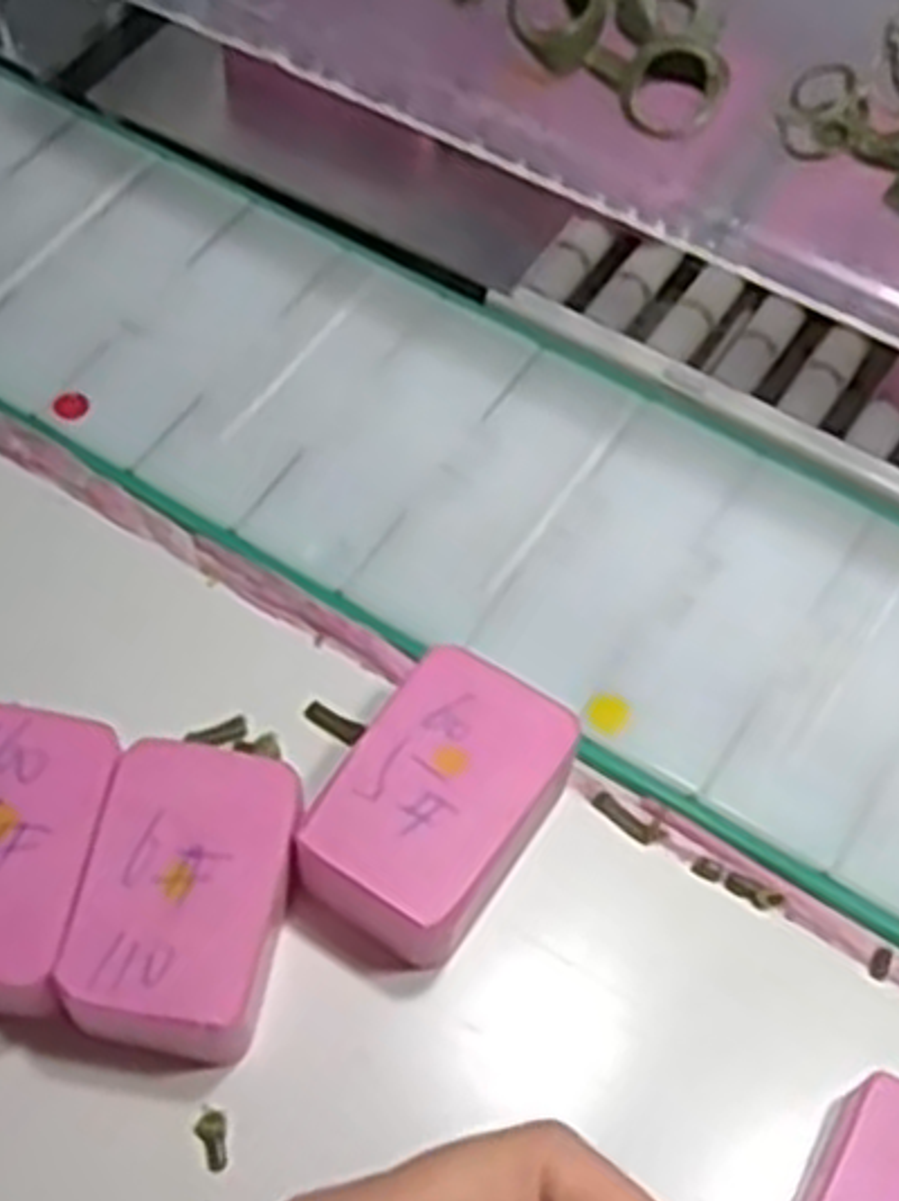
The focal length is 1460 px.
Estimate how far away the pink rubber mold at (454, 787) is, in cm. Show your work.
Endpoints: (519, 679), (350, 924)
True size ≈ 7.6 cm
Size in the image = sqrt((519 - 350)^2 + (924 - 679)^2) = 298 px
Depth = focal length * true size / size in the image = 1460 * 7.6 / 298 = 37.2 cm
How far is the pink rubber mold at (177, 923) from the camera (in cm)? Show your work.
Endpoints: (218, 747), (142, 1049)
True size ≈ 7.7 cm
Size in the image = sqrt((218 - 142)^2 + (1049 - 747)^2) = 311 px
Depth = focal length * true size / size in the image = 1460 * 7.7 / 311 = 36.1 cm
